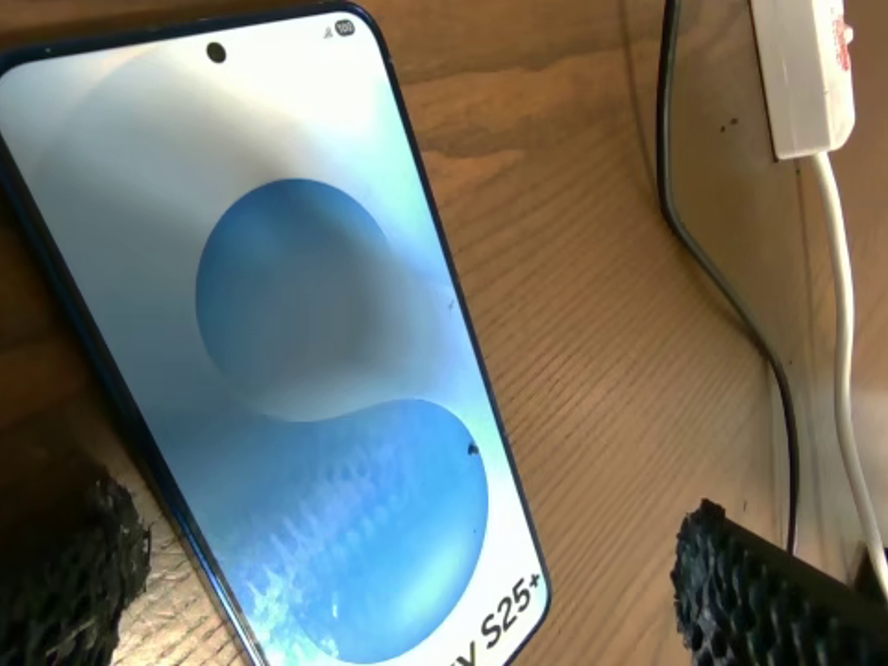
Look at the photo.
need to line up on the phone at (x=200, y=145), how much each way Left: 3.3 centimeters; up: 5.6 centimeters.
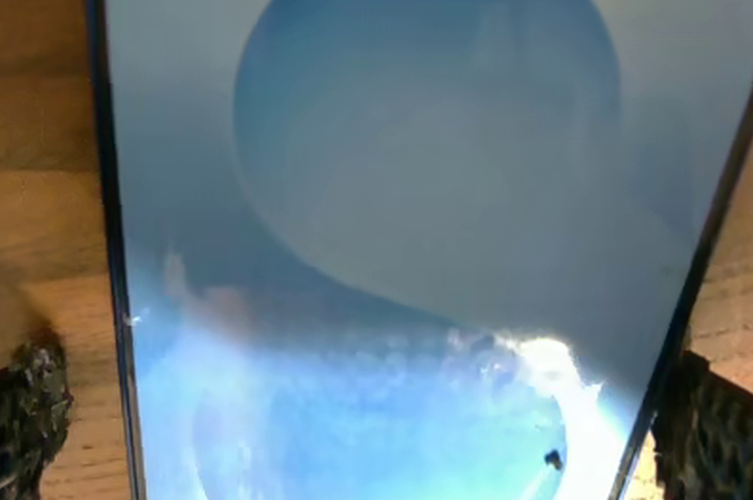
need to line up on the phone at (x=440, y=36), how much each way Right: 1.1 centimeters; up: 5.5 centimeters.
